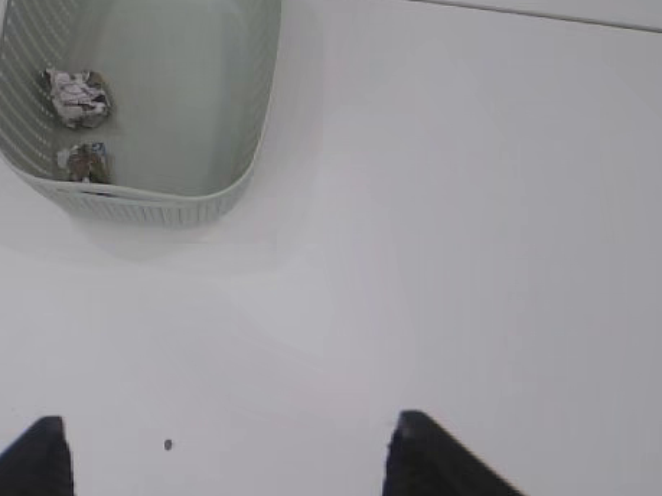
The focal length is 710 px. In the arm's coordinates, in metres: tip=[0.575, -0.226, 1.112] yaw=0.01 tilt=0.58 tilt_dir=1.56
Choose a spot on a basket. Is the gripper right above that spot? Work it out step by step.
Basket: pixel (181, 42)
Spot straight below the gripper: (210, 404)
Offset right in the picture ~ -0.019 m
Offset up in the picture ~ 0.252 m
Picture right, in the arm's axes = (cos(yaw), sin(yaw)) = (cos(0.01), sin(0.01)) = (1.000, 0.010)
Picture up, in the arm's axes = (-sin(yaw), cos(yaw)) = (-0.010, 1.000)
Move = offset right * picture right + offset up * picture up = -0.019 * (1.000, 0.010) + 0.252 * (-0.010, 1.000) = (-0.022, 0.252) m
Target = tip + move = (0.575, -0.226) + (-0.022, 0.252) = (0.553, 0.026) m
Length of the move = sqrt((-0.022)**2 + 0.252**2) = 0.253 m
Lined up (within 0.02 m)? 0.253 >= 0.02, so no
